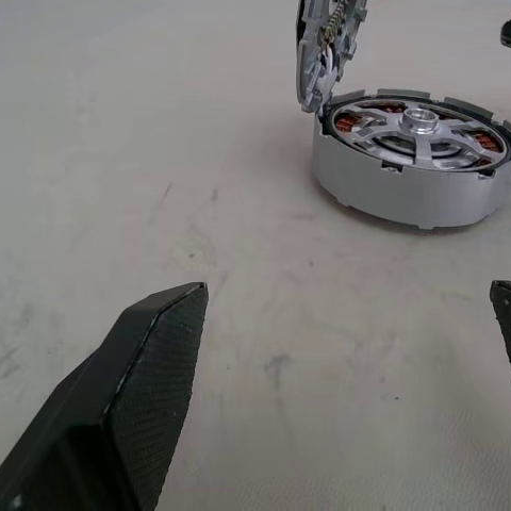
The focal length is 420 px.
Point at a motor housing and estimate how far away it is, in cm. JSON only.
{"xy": [389, 186], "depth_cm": 17.3}
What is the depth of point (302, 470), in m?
0.10
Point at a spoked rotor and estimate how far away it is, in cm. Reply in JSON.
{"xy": [447, 139], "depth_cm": 18.9}
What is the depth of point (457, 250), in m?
0.17
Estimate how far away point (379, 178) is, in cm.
17.4
